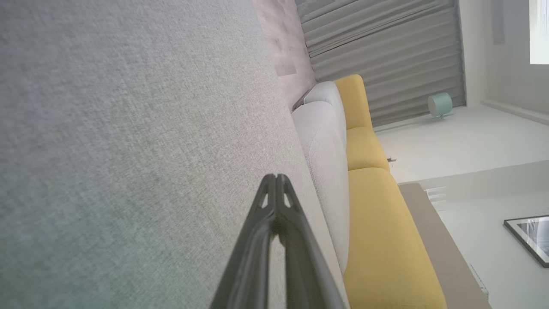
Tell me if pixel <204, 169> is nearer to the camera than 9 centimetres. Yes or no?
No.

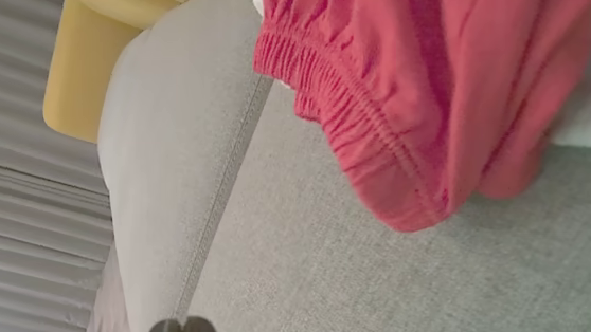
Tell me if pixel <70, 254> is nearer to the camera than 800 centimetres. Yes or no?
Yes.

